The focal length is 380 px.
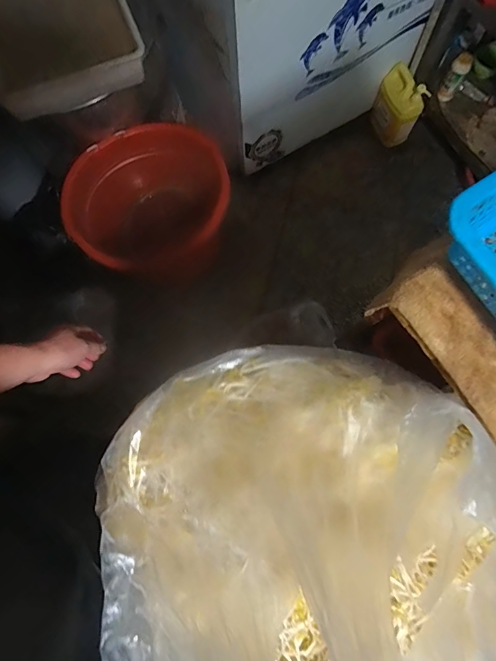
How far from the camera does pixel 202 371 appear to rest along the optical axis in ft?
1.421

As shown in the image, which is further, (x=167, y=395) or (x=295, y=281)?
(x=295, y=281)

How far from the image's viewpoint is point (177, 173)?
1.251 m

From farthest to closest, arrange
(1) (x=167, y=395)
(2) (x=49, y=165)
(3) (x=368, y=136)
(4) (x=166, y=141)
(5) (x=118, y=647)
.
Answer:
(3) (x=368, y=136)
(2) (x=49, y=165)
(4) (x=166, y=141)
(1) (x=167, y=395)
(5) (x=118, y=647)

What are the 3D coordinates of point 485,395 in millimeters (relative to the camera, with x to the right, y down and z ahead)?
(202, 55, 324)

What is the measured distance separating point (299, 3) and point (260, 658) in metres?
1.230

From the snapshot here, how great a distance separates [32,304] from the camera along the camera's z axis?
4.340ft

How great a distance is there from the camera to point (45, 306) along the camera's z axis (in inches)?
52.73

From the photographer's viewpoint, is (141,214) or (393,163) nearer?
(141,214)

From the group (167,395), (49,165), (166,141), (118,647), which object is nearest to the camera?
(118,647)

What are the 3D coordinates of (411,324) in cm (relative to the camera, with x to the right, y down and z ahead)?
(14.6, -0.6, 34.0)

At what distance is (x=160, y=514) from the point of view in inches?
17.22

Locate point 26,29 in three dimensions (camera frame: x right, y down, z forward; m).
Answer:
(-0.603, -0.820, 1.039)

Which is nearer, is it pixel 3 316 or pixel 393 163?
pixel 3 316

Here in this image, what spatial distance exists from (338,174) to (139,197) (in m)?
0.758

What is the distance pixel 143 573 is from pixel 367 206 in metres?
1.481

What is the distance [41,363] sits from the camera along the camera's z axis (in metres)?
0.520

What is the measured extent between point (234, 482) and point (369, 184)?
140.1cm

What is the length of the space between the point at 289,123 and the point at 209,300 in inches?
28.11

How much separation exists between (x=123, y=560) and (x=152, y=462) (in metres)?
0.108

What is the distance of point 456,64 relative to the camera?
121.5 centimetres

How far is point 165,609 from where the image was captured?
12.86 inches

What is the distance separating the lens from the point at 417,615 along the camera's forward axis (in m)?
0.457
